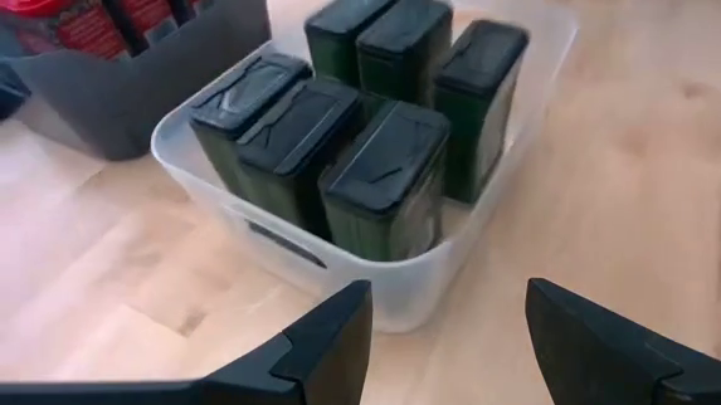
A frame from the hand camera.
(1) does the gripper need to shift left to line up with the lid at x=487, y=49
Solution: No.
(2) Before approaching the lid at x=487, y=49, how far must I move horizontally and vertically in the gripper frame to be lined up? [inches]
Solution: right: 1.1 / up: 2.8
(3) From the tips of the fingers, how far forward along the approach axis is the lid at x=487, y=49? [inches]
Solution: 4.5
